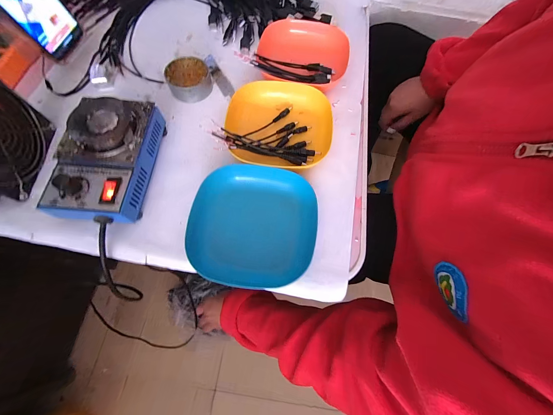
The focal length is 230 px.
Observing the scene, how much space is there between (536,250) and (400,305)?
0.400 ft

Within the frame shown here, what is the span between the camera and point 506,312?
15.7cm

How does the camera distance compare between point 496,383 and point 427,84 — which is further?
point 427,84

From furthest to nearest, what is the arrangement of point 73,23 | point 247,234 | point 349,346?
point 73,23
point 349,346
point 247,234

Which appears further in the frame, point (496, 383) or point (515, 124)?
point (515, 124)

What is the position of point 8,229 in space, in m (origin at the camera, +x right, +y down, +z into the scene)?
(-0.316, 0.025, 0.275)

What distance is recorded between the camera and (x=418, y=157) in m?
0.304

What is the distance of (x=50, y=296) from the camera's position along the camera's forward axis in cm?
67.5

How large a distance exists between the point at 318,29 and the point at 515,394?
47.8 cm

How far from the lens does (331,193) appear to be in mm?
303

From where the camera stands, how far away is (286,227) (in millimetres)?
270

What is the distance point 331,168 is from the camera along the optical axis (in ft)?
1.021

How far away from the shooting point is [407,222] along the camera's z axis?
0.282 m

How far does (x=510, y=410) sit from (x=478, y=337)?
1.63 inches

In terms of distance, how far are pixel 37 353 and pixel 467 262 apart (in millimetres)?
908

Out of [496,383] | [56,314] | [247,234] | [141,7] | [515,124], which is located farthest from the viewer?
[56,314]

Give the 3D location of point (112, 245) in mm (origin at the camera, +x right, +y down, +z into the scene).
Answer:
(-192, 44, 274)

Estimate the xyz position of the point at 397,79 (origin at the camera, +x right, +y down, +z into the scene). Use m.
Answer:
(0.306, -0.325, 0.593)

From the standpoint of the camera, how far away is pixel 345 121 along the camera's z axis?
1.143 feet

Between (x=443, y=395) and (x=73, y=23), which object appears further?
(x=73, y=23)

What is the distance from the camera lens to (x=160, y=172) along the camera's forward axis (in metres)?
0.311

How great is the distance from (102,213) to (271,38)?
1.194 ft

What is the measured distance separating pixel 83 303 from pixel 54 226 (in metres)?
0.632
